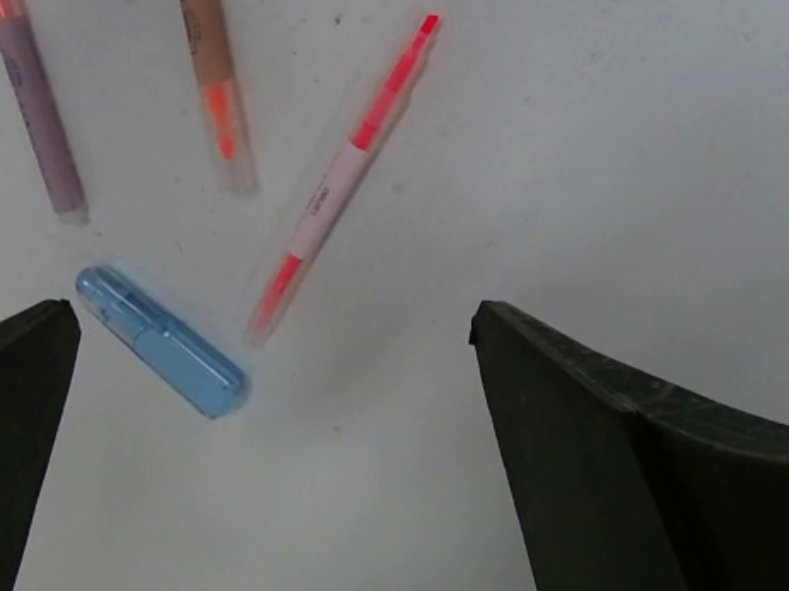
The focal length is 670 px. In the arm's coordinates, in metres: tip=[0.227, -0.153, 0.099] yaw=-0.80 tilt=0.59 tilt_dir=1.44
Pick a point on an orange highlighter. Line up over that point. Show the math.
Orange highlighter: at (229, 103)
Spot straight below the gripper: (382, 188)
Error right in the picture ≈ -0.052 m
Error up in the picture ≈ 0.025 m
Picture right, in the arm's axes = (cos(yaw), sin(yaw)) = (cos(-0.80), sin(-0.80)) = (0.697, -0.717)
Picture up, in the arm's axes = (-sin(yaw), cos(yaw)) = (0.717, 0.697)
Move = error right × picture right + error up × picture up = -0.052 × (0.697, -0.717) + 0.025 × (0.717, 0.697) = (-0.018, 0.055) m
New position = tip + move = (0.227, -0.153) + (-0.018, 0.055) = (0.209, -0.098) m
Length of the move = √((-0.018)² + 0.055²) = 0.058 m
Lined up before the move (within 0.02 m)? 0.058 ≥ 0.02, so no
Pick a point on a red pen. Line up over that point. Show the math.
Red pen: at (388, 105)
Spot straight below the gripper: (382, 188)
Error right in the picture ≈ 0.002 m
Error up in the picture ≈ 0.030 m
Picture right, in the arm's axes = (cos(yaw), sin(yaw)) = (cos(-0.80), sin(-0.80)) = (0.697, -0.717)
Picture up, in the arm's axes = (-sin(yaw), cos(yaw)) = (0.717, 0.697)
Move = error right × picture right + error up × picture up = 0.002 × (0.697, -0.717) + 0.030 × (0.717, 0.697) = (0.023, 0.019) m
New position = tip + move = (0.227, -0.153) + (0.023, 0.019) = (0.250, -0.134) m
Length of the move = √(0.023² + 0.019²) = 0.030 m
Lined up before the move (within 0.02 m)? 0.030 ≥ 0.02, so no
